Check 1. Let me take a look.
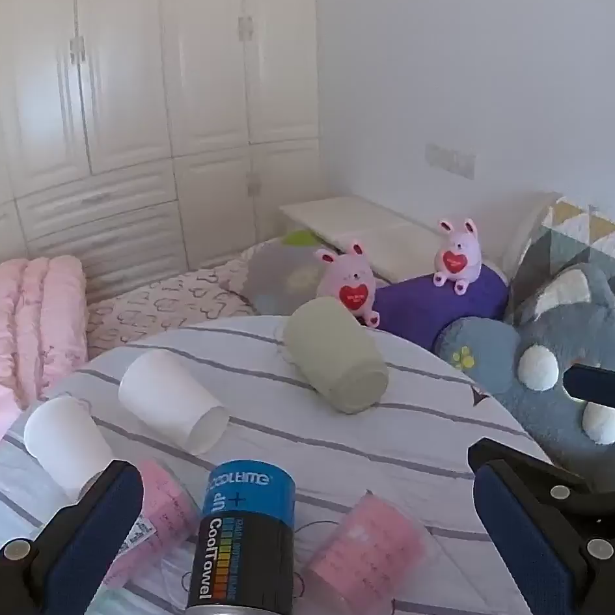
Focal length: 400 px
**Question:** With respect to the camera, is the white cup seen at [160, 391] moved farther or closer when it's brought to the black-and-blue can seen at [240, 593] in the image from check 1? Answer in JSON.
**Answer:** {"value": "closer"}

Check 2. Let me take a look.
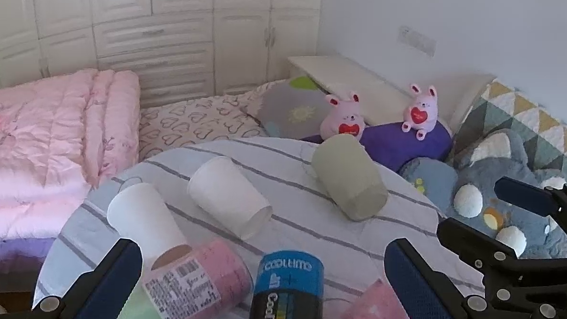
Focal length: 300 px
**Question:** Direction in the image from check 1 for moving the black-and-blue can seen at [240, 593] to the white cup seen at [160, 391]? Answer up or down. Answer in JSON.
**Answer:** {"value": "up"}

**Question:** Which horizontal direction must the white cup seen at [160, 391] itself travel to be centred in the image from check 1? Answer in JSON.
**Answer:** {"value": "right"}

